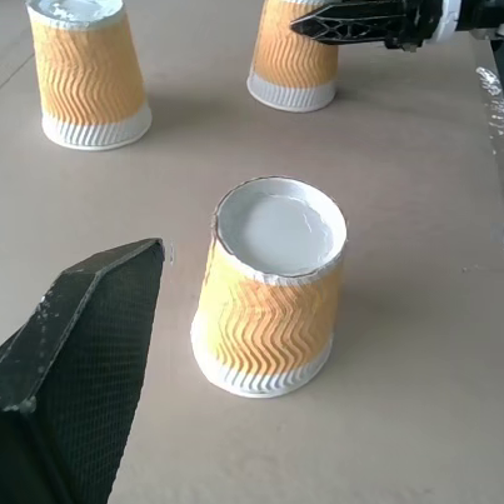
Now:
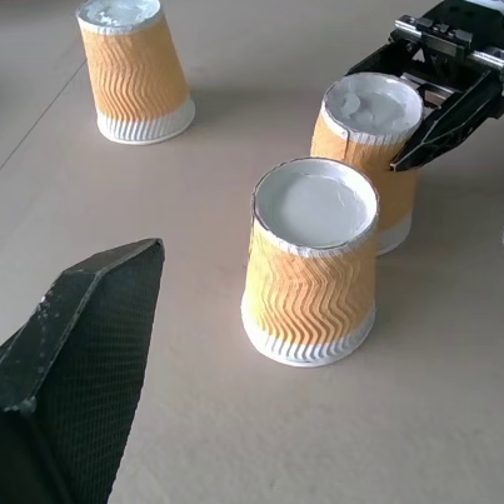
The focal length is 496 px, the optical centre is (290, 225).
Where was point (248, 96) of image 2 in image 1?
[208, 107]
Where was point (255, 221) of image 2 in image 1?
[217, 244]
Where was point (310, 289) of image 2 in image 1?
[274, 318]
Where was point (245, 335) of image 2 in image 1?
[196, 366]
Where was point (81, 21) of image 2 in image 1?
[32, 11]
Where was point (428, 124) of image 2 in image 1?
moved
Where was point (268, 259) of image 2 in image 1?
[229, 285]
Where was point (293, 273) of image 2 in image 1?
[256, 301]
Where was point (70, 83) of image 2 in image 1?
[14, 77]
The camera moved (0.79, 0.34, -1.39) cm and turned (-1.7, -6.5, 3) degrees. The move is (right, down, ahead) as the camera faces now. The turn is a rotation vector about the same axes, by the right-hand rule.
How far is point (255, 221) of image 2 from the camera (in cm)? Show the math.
Same point in image 1: (217, 244)
Lens distortion: small
Corrected for the turn = (217, 244) rotated by (1.7, 6.5, -3) degrees = (274, 231)
Shift in x = 274 - 255 = 19 px
Pixels from centre = 274 - 290 = -16 px
Depth = (focal length × move right - pixels from centre × move ahead) / shift = (496 × 0.79 - (-16) × (-1.39)) / 19 = (391.84 - 22.24) / 19 = 369.6 / 19 = 19.5 cm
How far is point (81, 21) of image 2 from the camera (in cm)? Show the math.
Same point in image 1: (32, 11)
Lens distortion: too large to triangulate
Depth ≈ 28.5 cm
